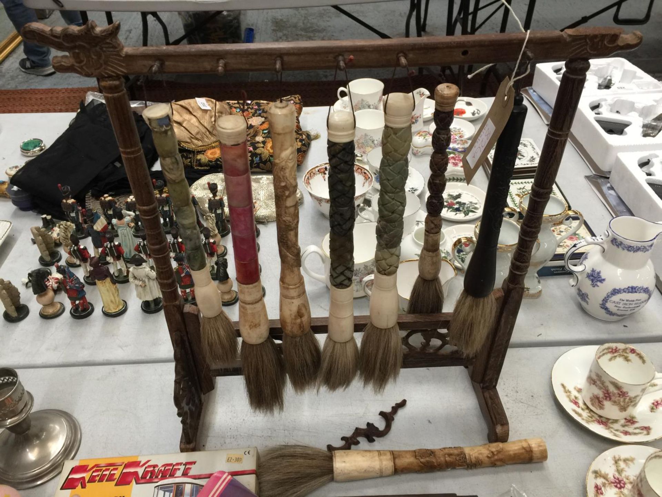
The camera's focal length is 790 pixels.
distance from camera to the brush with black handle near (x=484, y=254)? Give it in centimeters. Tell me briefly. Somewhere near 90.3 cm.
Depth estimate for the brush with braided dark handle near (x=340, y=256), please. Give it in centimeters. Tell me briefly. Around 83.6 cm.
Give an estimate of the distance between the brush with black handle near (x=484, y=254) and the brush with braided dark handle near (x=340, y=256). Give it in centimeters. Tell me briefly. It comes to 17.8 cm.
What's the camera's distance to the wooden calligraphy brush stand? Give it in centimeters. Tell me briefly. About 76.5 cm from the camera.
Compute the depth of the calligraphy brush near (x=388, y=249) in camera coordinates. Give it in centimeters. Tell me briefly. 83.5 cm from the camera.
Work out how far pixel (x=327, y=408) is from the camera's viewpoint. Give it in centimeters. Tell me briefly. The camera is 104.0 cm from pixel (x=327, y=408).
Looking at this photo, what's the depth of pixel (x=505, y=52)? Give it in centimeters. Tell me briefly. 77.5 cm, roughly.
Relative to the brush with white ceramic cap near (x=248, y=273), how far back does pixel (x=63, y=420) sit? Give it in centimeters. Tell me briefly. I'd say 16.4 cm.
